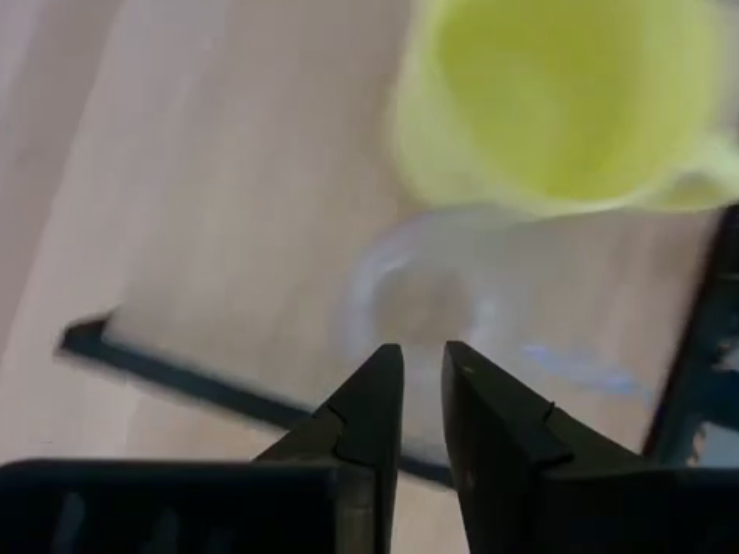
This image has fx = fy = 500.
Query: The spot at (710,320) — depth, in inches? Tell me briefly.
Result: 14.9 in, roughly.
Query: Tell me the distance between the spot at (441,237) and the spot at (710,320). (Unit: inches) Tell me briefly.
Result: About 8.7 in.
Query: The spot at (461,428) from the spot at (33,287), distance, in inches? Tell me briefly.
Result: That's roughly 13.9 in.
